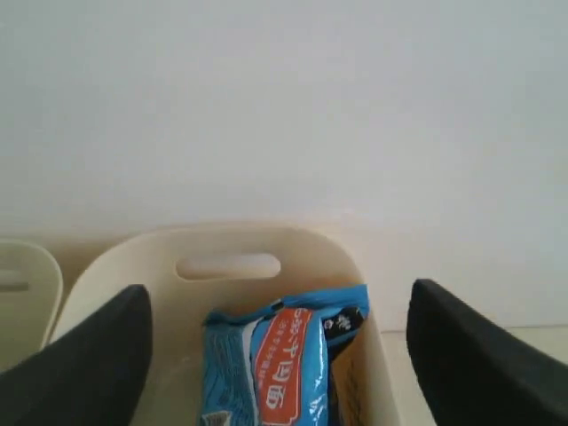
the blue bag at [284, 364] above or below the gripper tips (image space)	Below.
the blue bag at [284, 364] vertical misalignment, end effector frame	Down by 10cm.
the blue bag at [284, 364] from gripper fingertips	14cm.
